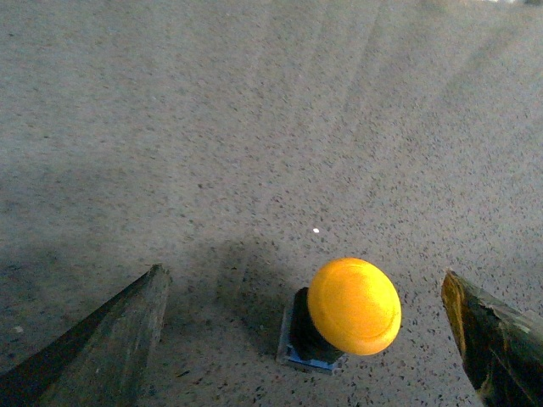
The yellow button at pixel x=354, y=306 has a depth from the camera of 13 centimeters.
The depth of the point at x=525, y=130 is 35 centimeters.
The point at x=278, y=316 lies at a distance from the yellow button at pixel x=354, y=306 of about 7 centimeters.
